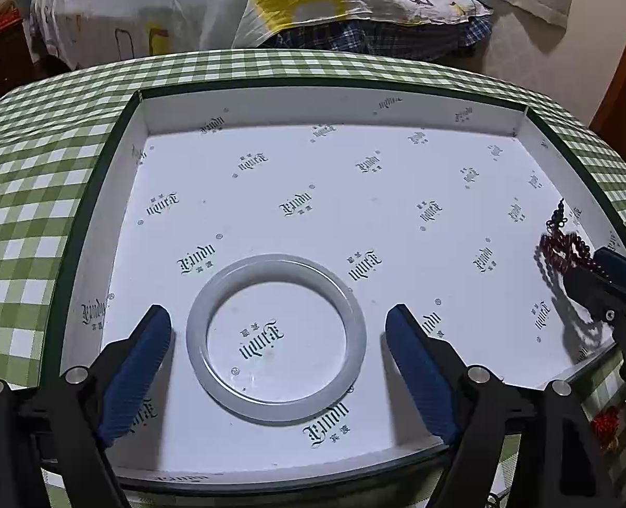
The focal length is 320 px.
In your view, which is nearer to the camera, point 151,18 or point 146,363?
point 146,363

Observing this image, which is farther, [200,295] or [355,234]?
[355,234]

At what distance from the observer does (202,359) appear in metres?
0.109

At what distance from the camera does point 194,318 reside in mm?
118

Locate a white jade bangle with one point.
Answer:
(277, 341)

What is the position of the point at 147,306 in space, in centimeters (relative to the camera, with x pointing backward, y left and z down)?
(-12.3, 7.0, 2.4)

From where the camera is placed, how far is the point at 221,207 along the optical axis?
0.159m

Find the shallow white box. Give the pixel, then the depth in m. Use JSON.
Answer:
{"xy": [332, 109], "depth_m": 0.207}

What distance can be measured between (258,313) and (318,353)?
1.16 inches

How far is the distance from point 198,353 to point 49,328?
56 mm

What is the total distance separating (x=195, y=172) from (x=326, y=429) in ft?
0.489

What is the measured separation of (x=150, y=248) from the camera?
0.458 ft

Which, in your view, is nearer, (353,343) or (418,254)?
(353,343)

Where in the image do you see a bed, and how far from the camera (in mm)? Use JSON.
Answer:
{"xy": [253, 0], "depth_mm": 310}

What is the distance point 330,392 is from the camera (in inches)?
4.37

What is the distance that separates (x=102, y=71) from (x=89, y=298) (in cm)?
35.3

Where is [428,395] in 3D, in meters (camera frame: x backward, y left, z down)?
(-0.083, -0.034, 0.042)

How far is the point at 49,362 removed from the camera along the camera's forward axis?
0.240 feet

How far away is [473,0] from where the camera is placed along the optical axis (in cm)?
96.6

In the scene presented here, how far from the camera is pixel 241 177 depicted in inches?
6.84
